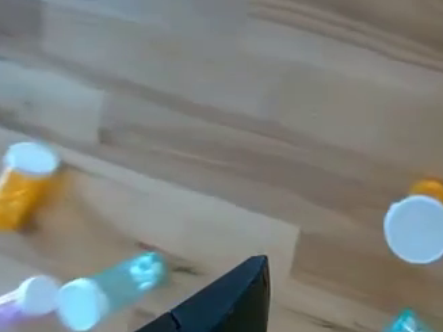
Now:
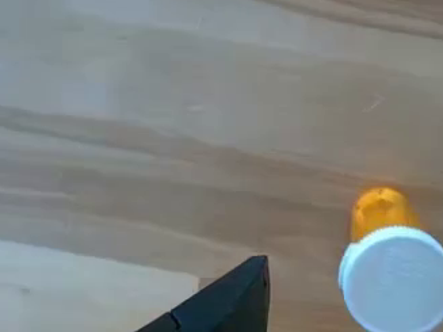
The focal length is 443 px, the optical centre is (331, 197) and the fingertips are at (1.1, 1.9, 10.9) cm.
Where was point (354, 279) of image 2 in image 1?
[392, 223]
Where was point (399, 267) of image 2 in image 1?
[419, 214]
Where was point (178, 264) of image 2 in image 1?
[289, 217]
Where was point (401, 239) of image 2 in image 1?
[424, 201]
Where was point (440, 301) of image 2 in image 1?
out of view
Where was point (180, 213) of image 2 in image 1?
[297, 183]
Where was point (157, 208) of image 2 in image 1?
[284, 178]
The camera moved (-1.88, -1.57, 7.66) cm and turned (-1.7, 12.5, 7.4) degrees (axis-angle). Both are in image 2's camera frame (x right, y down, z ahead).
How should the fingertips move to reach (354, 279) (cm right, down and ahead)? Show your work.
Match in image 1: (392, 223)
Lens distortion: small
Without the rotation = (392, 223) rotated by (1.7, -12.5, -7.4) degrees = (297, 208)
Disparity in y = 208 - 279 = -71 px
Pixels from centre = 208 - 197 = 11 px
Depth = (focal length · move down - pixels from centre · move ahead) / disparity = (443 · (-1.57) - 11 · 7.66) / (-71) = (-695.51 - 84.26) / (-71) = -779.77 / (-71) = 11.0 cm
Right of the camera = (x - centre x) · depth / focal length = (354 - 331) · 11.0 / 443 = 0.6 cm
Down from the camera = (y - centre y) · depth / focal length = (279 - 197) · 11.0 / 443 = 2.0 cm
Offset = (right, down, depth) - fingertips = (0.6, 2.0, 11.0) - (1.1, 1.9, 10.9) = (-0.5, 0.1, 0.1) cm
Between the fingers? yes
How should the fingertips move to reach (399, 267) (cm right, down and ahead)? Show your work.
Match in image 1: (419, 214)
Lens distortion: small
Without the rotation = (419, 214) rotated by (1.7, -12.5, -7.4) degrees = (322, 196)
Disparity in x = 322 - 399 = -77 px
Pixels from centre = 322 - 331 = -9 px
Depth = (focal length · move right - pixels from centre · move ahead) / disparity = (443 · (-1.88) - (-9) · 7.66) / (-77) = (-832.84 - (-68.94)) / (-77) = -763.9 / (-77) = 9.9 cm
Right of the camera = (x - centre x) · depth / focal length = (399 - 331) · 9.9 / 443 = 1.5 cm
Down from the camera = (y - centre y) · depth / focal length = (267 - 197) · 9.9 / 443 = 1.6 cm
Offset = (right, down, depth) - fingertips = (1.5, 1.6, 9.9) - (1.1, 1.9, 10.9) = (0.4, -0.3, -1.0) cm
Between the fingers? yes
